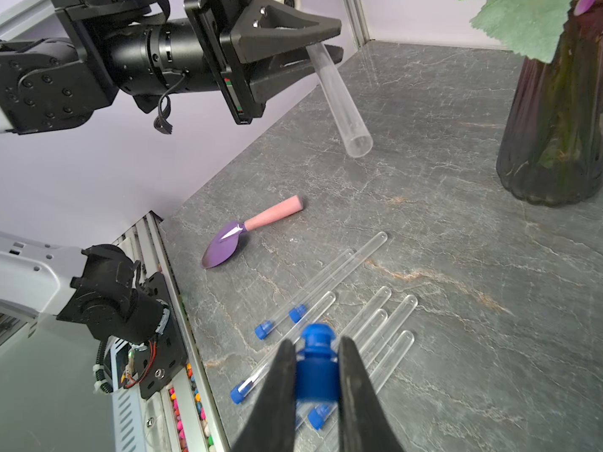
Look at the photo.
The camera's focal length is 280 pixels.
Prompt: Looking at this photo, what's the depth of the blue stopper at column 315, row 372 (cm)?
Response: 7.9 cm.

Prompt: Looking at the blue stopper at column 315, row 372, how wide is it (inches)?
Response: 0.4 in.

